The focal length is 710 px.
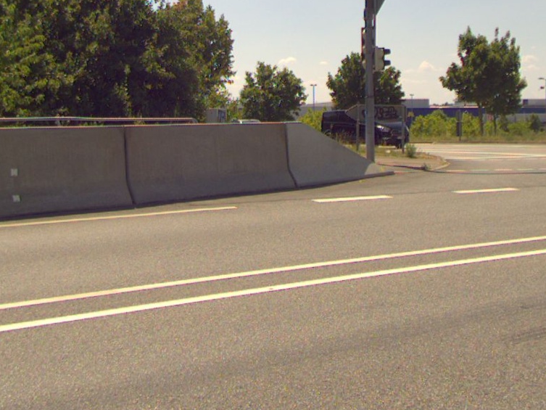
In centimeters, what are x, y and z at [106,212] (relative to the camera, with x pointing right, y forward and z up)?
(-216, 917, -10)

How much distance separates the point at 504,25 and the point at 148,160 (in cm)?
4972

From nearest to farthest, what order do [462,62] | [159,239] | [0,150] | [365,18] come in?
[159,239] < [0,150] < [365,18] < [462,62]

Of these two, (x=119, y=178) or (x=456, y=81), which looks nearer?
(x=119, y=178)

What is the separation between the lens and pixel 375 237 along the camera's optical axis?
796 centimetres

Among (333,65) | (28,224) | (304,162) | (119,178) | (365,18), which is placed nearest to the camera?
(28,224)

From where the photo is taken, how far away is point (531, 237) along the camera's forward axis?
8.30 m

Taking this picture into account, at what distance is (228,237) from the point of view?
25.1ft

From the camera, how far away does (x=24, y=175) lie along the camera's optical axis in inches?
379

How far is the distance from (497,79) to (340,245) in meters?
51.2

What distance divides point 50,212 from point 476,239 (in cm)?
513

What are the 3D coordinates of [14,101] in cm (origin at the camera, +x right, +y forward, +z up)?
(-609, 1615, 229)

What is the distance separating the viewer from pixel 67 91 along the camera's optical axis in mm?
17550

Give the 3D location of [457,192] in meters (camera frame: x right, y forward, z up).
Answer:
(2.92, 11.84, 0.22)

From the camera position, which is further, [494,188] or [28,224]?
[494,188]

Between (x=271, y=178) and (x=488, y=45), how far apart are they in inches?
1856

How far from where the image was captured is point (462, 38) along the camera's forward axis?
55.6 metres

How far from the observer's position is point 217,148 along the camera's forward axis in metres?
12.1

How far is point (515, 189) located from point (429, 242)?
5.04m

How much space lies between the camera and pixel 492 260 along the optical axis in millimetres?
6998

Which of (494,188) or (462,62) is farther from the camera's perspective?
(462,62)

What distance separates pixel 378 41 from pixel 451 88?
40455 mm

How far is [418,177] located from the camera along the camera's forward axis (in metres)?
13.8
